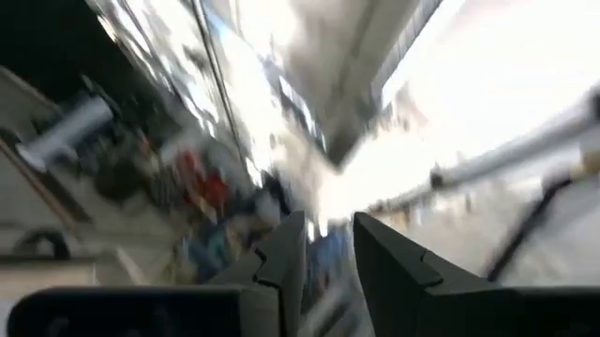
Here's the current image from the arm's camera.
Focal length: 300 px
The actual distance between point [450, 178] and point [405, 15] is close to 1.26 m.
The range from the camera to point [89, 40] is 4.12 m.
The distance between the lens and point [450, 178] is 2.17 m.
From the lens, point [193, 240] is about 1.13 m away.
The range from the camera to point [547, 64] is 1.75 m.
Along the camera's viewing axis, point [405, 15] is 2.26 m out.
